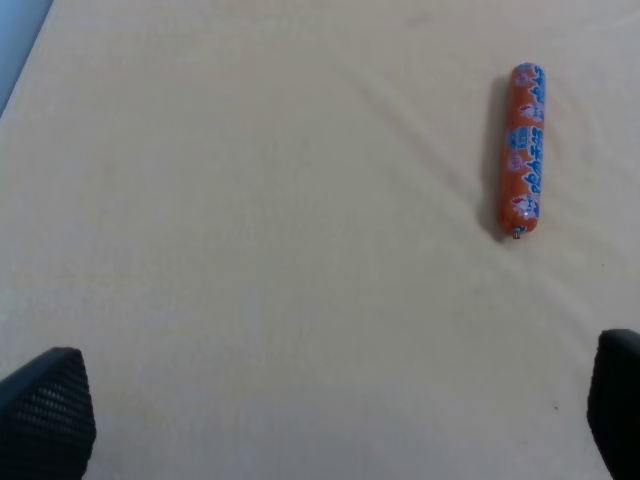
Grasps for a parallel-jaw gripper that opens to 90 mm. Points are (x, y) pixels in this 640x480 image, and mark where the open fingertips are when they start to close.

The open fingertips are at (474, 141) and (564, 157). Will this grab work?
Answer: Yes

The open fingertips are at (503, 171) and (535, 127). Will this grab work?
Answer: No

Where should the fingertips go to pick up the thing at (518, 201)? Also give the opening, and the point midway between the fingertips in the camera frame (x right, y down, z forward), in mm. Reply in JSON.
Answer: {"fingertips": [[485, 147], [552, 159]], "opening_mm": 50, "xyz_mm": [149, -66, 466]}

